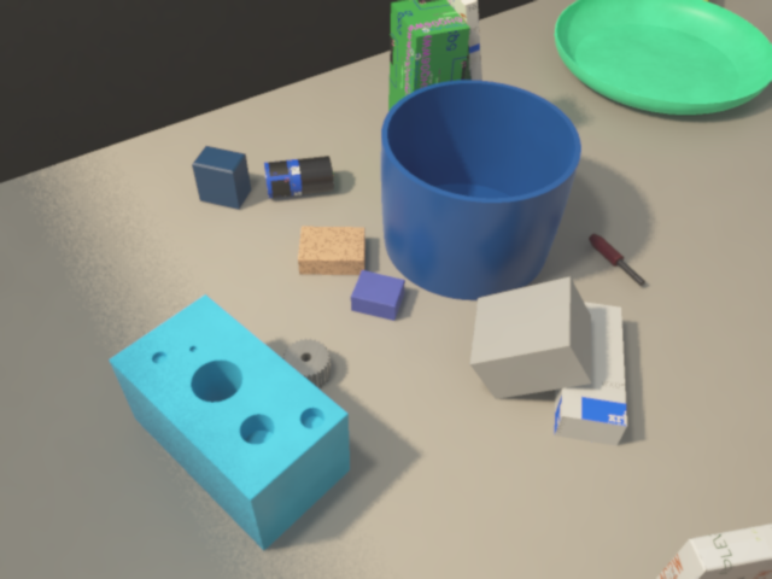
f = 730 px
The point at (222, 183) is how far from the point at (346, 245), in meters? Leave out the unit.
0.131
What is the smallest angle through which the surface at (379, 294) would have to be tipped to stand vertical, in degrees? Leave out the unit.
89
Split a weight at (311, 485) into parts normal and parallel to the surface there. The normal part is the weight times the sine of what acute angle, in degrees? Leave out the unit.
0
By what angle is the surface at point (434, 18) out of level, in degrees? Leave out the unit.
0
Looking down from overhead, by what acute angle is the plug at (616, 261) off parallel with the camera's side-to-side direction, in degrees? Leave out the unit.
60
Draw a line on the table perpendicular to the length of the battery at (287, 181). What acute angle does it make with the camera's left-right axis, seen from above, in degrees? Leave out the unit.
77
